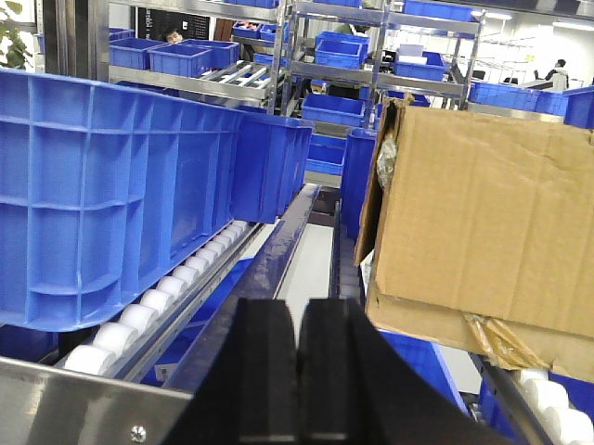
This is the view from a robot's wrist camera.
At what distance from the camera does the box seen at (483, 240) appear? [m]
0.37 metres

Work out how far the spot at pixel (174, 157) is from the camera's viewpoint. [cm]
41 centimetres

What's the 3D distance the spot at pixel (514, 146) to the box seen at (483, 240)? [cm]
8 centimetres

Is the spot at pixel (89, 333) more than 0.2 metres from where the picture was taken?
yes

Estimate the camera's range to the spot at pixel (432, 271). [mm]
376 millimetres

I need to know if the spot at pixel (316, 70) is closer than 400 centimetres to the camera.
yes

